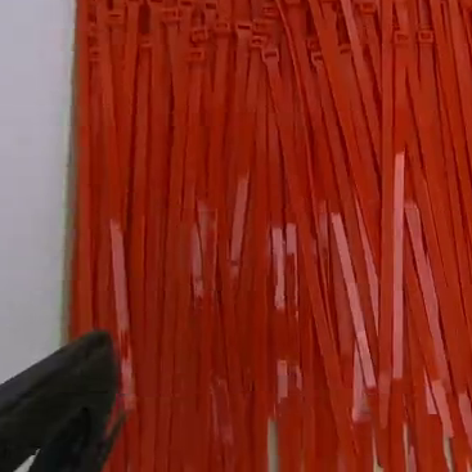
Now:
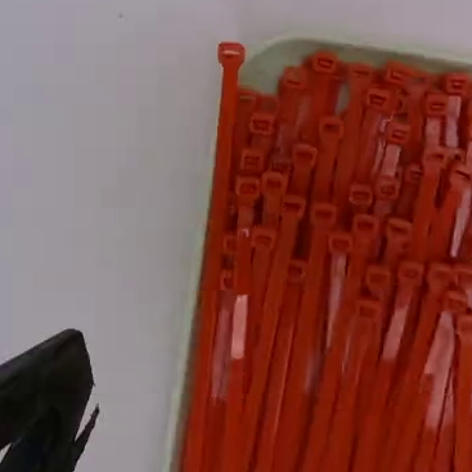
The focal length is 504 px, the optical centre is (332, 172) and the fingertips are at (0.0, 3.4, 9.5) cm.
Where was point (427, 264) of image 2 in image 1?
[233, 21]
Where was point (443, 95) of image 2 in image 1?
out of view
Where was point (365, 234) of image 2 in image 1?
[187, 9]
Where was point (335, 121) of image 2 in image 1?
out of view
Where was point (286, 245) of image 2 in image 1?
[132, 22]
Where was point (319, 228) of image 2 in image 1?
[154, 9]
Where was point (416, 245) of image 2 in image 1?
[223, 10]
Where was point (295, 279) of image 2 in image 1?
[144, 45]
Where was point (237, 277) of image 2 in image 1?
[100, 46]
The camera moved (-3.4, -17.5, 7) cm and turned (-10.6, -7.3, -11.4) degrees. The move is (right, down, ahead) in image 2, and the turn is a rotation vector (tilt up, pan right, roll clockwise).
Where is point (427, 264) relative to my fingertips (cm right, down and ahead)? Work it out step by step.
Match in image 1: (233, 21)
Lens distortion: small
With the camera's turn undone = (233, 21) rotated by (10.6, 7.3, 11.4) degrees = (336, -96)
Parallax in y = -96 - 264 = -360 px
Pixels from centre = -96 - 172 = -268 px
Depth = (focal length * move down - pixels from centre * move ahead) / parallax = (504 * (-17.5) - (-268) * 7) / (-360) = (-8820 - (-1876)) / (-360) = -6944 / (-360) = 19.3 cm
Right of the camera = (x - centre x) * depth / focal length = (427 - 332) * 19.3 / 504 = 3.6 cm
Down from the camera = (y - centre y) * depth / focal length = (264 - 172) * 19.3 / 504 = 3.5 cm
From the fingertips = (right, down, depth) - fingertips = (3.6, 3.5, 19.3) - (0.0, 3.4, 9.5) = (3.6, 0.1, 9.8) cm
Between the fingers? no
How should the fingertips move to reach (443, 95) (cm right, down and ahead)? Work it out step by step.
Match in image 1: out of view, so can't triangulate
Depth ≈ 19.4 cm
Right of the camera = (x - centre x) * depth / focal length = (443 - 332) * 19.4 / 504 = 4.3 cm
Down from the camera = (y - centre y) * depth / focal length = (95 - 172) * 19.4 / 504 = -3.0 cm
From the fingertips = (right, down, depth) - fingertips = (4.3, -3.0, 19.4) - (0.0, 3.4, 9.5) = (4.3, -6.4, 9.9) cm
Between the fingers? no
